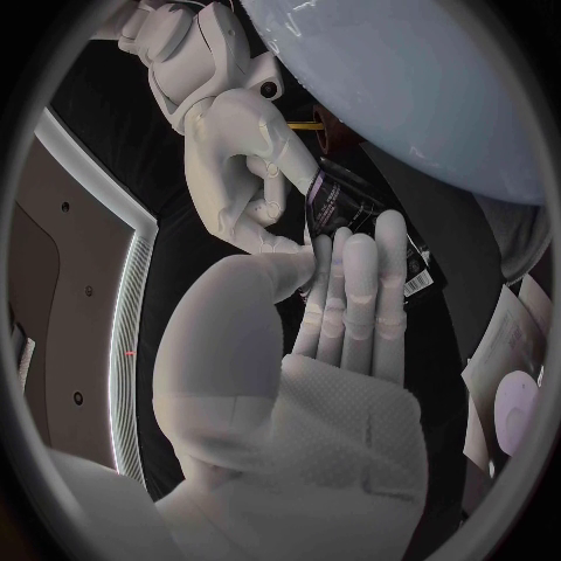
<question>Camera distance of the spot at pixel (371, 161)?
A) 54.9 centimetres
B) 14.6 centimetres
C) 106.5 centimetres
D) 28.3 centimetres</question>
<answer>D)</answer>
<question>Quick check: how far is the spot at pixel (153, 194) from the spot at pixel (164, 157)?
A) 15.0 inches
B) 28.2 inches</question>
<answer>A)</answer>
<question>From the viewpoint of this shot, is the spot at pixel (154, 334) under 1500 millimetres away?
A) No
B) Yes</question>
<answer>B)</answer>
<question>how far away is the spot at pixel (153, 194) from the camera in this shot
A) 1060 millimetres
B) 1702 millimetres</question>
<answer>A)</answer>
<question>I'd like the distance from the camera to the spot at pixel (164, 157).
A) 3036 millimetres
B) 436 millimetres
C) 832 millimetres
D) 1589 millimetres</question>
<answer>C)</answer>
